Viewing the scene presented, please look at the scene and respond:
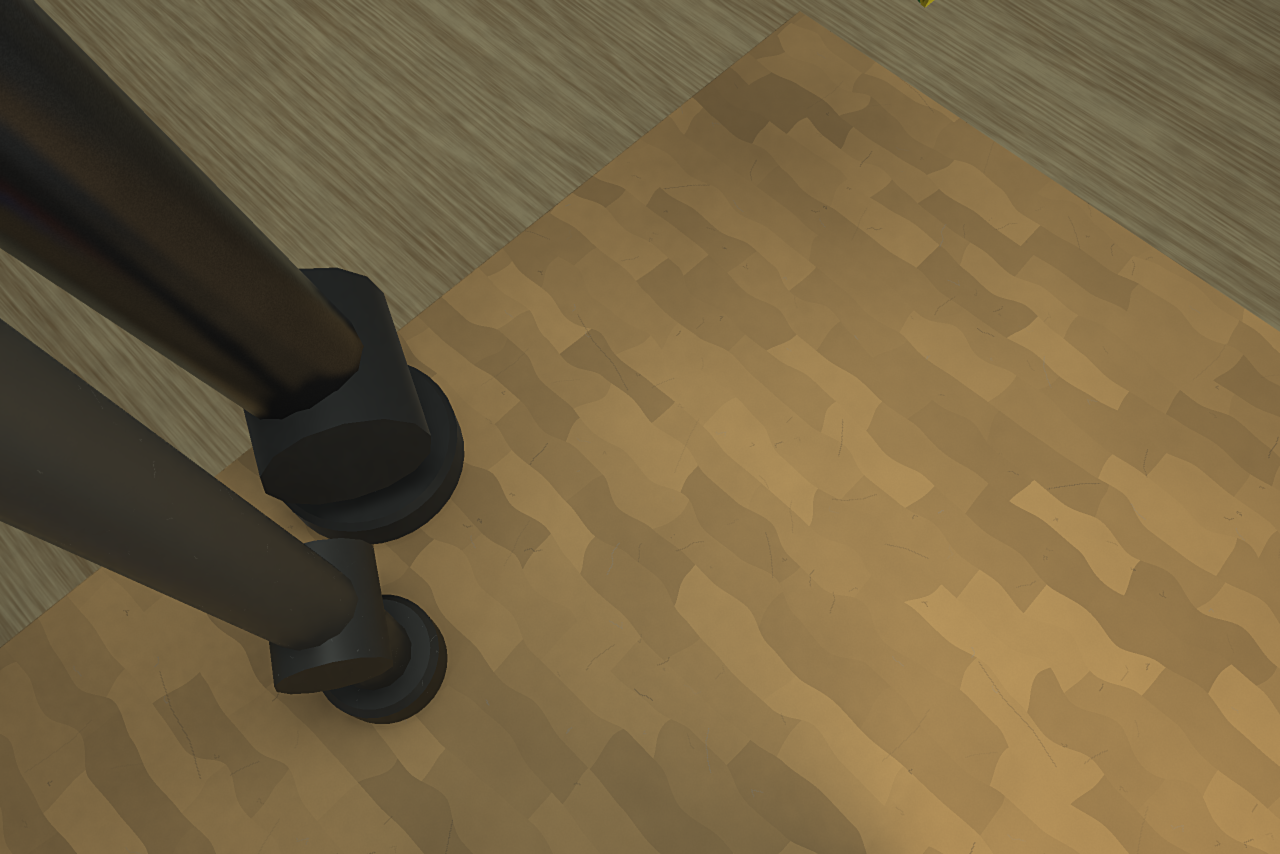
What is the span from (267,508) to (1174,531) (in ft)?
1.881

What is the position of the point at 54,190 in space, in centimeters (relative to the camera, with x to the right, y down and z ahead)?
(-18.4, -7.4, 29.0)

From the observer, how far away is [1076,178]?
5.078 feet

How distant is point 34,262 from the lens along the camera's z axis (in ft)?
1.040

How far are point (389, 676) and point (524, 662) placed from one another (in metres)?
0.084

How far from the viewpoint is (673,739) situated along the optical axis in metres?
0.529

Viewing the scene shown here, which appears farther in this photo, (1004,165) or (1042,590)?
(1004,165)

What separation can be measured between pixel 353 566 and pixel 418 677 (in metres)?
0.112

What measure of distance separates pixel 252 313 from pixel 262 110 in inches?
54.95

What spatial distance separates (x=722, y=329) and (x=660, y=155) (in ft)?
0.519

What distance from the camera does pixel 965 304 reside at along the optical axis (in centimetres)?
65.1

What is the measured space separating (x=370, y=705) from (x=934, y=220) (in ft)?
1.662

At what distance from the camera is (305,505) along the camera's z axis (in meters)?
0.548

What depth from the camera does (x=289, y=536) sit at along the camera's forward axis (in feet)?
1.159

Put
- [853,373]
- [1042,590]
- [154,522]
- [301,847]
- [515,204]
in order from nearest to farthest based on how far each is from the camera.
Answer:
[154,522]
[301,847]
[1042,590]
[853,373]
[515,204]

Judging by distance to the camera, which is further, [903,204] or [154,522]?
[903,204]

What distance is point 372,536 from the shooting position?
0.558m

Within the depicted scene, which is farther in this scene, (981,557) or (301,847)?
(981,557)

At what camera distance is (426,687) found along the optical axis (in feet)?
1.672

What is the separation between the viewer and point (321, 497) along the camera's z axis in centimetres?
50.7

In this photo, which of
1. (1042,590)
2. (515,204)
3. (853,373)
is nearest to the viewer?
(1042,590)

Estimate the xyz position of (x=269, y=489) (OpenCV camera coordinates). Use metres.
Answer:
(-0.191, 0.032, 0.477)

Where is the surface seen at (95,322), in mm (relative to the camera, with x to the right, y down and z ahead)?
(-834, -160, 1415)
